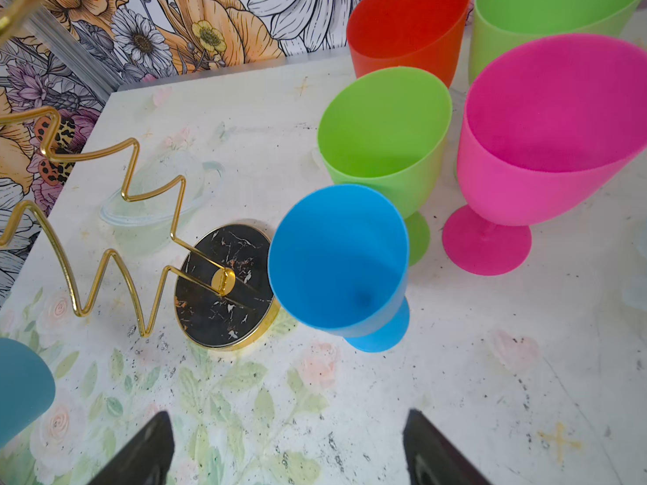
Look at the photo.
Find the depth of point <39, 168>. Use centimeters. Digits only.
58.4
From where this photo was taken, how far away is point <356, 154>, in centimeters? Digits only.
25.5
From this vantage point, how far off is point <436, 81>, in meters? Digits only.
0.199
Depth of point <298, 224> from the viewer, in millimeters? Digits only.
199
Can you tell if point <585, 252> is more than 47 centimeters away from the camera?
No.
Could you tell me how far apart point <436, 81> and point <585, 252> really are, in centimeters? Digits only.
21.2
